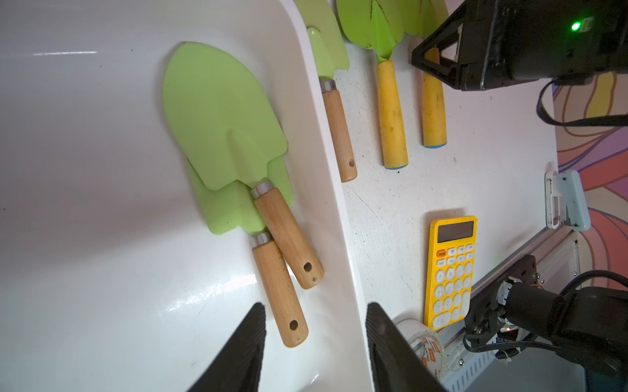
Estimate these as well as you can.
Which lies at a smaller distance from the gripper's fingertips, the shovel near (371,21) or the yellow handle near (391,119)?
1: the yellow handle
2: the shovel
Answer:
1
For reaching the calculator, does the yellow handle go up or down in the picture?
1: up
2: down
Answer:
2
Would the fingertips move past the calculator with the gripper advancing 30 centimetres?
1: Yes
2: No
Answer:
1
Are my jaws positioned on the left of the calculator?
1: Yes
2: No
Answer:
1
